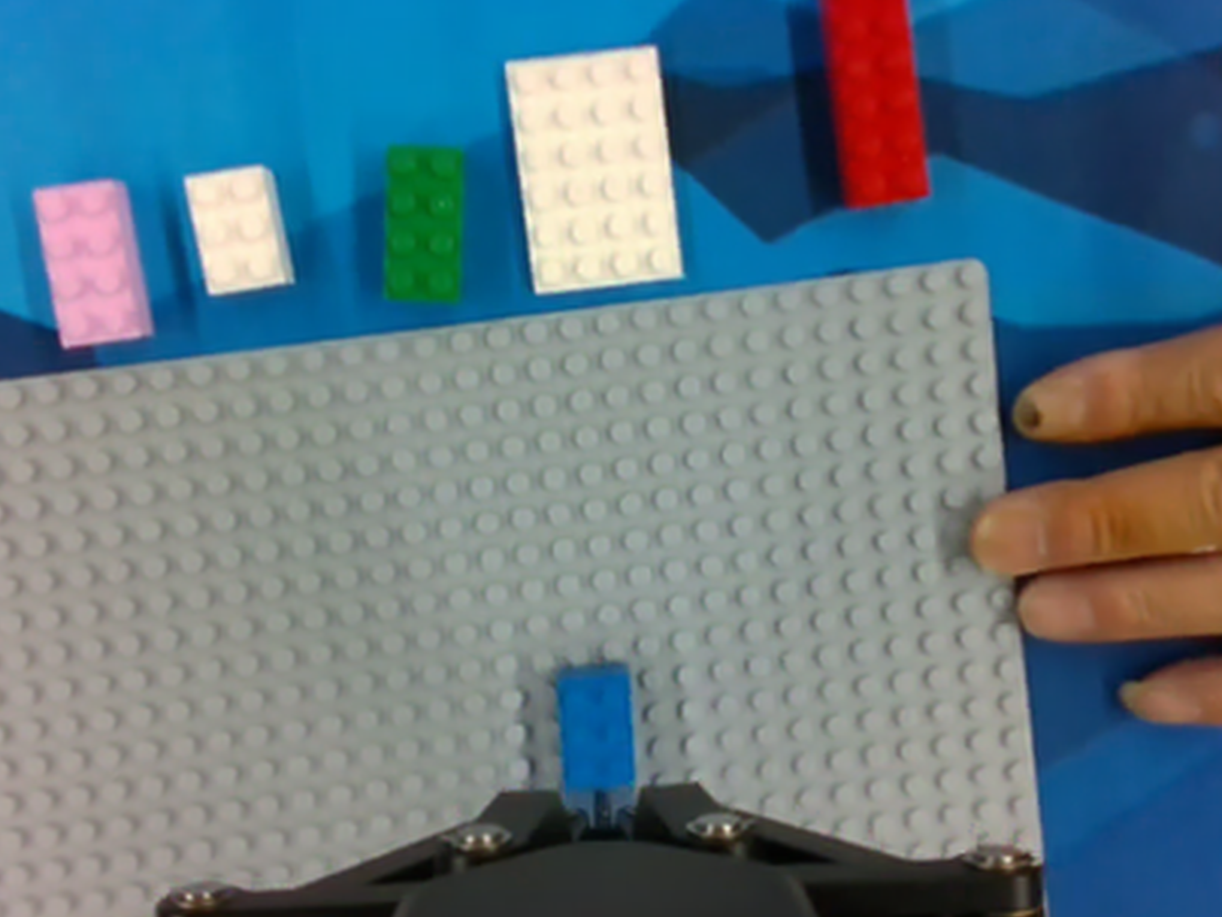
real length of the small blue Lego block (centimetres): 3
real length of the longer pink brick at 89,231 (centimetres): 3
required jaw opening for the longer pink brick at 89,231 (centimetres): 2
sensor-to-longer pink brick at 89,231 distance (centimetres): 28
